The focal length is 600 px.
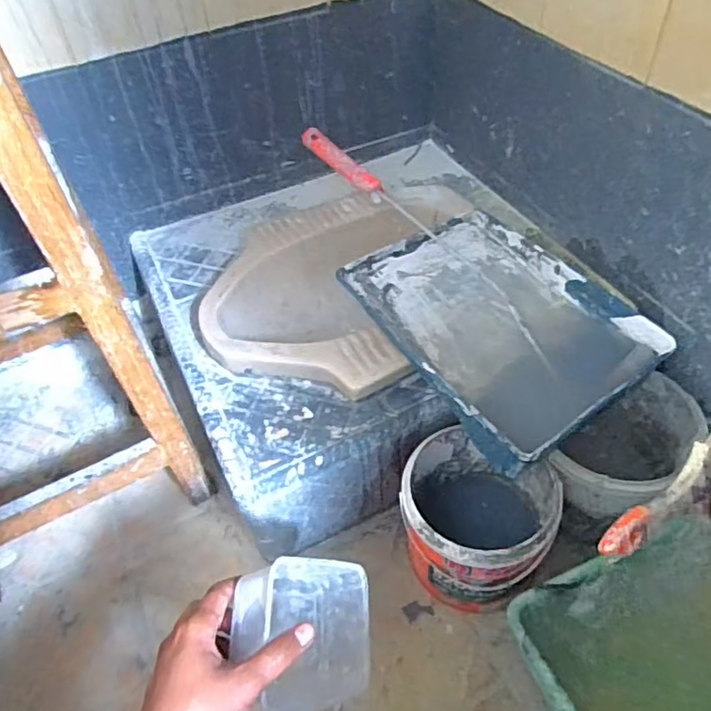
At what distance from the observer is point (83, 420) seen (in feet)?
3.515

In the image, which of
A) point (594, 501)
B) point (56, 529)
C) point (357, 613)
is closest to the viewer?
point (357, 613)

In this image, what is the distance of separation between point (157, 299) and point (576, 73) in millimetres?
705

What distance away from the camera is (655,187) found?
75.7cm

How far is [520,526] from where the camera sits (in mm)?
836

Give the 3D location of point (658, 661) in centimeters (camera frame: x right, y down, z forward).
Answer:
(33.3, 33.6, 65.4)

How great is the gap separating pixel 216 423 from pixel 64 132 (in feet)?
1.720

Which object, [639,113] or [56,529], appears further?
[56,529]

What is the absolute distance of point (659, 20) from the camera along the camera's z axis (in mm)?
668

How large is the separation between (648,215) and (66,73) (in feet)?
2.755

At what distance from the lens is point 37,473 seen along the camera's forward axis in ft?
3.299

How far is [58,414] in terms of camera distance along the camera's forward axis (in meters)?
1.084

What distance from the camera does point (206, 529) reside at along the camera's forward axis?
2.992 feet

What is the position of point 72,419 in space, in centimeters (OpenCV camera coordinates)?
(-51.1, 11.6, 107.7)

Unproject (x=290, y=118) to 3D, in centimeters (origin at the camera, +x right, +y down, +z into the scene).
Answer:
(-11.6, -42.1, 105.5)

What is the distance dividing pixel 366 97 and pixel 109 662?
3.258ft

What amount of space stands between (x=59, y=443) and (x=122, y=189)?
45.9cm

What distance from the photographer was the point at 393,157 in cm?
117.2

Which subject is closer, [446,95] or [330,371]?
[330,371]

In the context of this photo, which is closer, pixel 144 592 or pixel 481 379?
pixel 481 379

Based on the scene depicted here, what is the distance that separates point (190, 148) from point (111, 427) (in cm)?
50.0

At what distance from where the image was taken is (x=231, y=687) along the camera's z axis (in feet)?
1.371

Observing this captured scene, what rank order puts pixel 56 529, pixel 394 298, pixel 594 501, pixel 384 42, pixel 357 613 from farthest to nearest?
pixel 384 42
pixel 56 529
pixel 394 298
pixel 594 501
pixel 357 613
